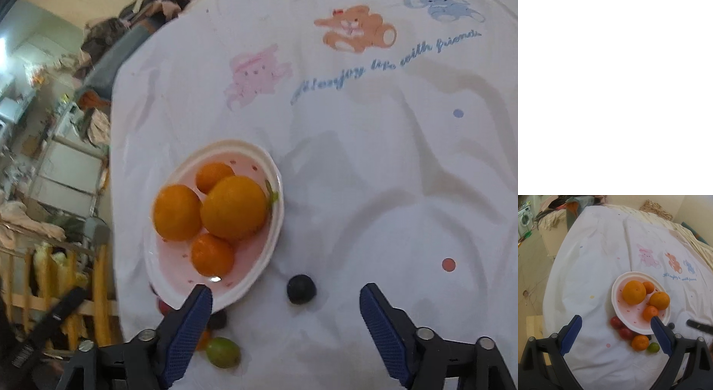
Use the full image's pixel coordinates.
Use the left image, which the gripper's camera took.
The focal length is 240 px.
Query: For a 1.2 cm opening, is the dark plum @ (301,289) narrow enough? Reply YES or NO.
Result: NO.
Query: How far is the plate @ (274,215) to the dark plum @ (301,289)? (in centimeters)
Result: 6.7
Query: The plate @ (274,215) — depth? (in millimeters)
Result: 204
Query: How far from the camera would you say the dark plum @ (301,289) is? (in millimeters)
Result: 179
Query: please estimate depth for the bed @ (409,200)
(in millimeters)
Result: 164
